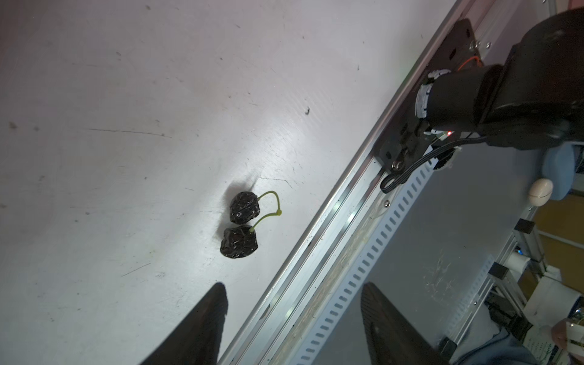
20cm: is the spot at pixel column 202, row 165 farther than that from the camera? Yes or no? no
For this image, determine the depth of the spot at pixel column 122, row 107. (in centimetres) about 13.9cm
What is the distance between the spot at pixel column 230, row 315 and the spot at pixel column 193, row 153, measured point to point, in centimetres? about 16.0cm
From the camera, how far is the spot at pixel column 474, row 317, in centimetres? about 54.2cm
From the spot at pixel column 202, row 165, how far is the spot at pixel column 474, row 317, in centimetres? about 75.3cm
